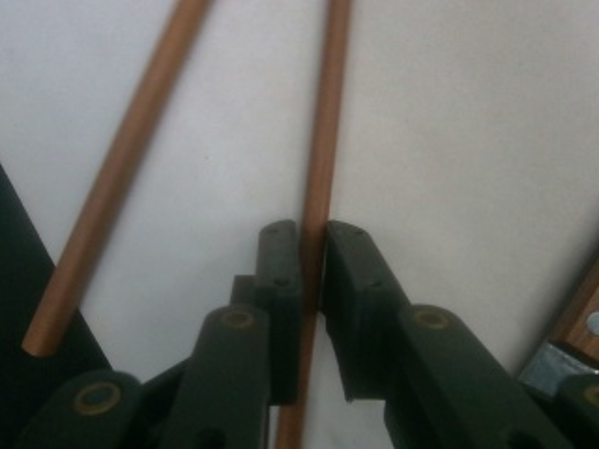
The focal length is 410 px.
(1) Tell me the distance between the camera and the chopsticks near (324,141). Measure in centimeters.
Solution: Approx. 10.9 centimeters
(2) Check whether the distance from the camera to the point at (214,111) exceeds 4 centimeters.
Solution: Yes
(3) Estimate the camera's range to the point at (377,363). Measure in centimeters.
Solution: Approx. 7.4 centimeters
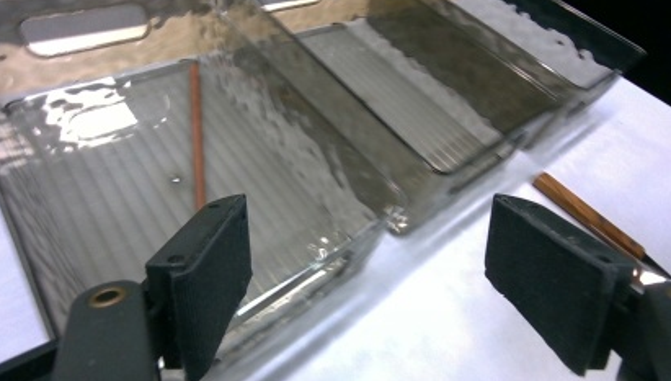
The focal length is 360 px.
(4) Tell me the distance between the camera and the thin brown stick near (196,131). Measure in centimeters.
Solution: Approx. 28.3 centimeters
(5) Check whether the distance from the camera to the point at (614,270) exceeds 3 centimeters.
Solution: Yes
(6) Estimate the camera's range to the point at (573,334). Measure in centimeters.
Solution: Approx. 7.1 centimeters
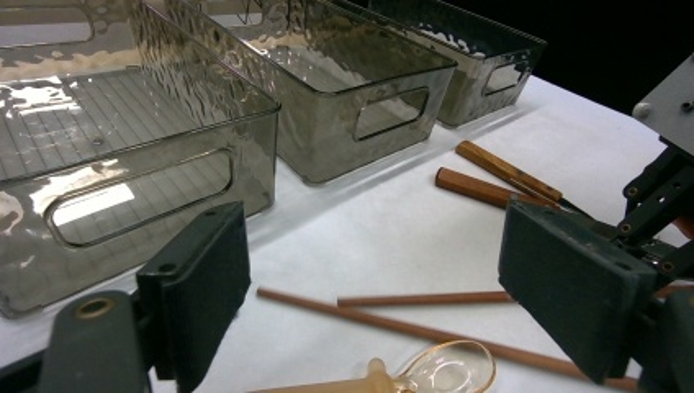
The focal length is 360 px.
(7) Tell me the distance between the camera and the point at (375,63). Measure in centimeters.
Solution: Approx. 37.5 centimeters
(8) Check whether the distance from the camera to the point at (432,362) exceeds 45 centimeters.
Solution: No
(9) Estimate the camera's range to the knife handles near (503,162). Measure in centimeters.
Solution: Approx. 31.9 centimeters
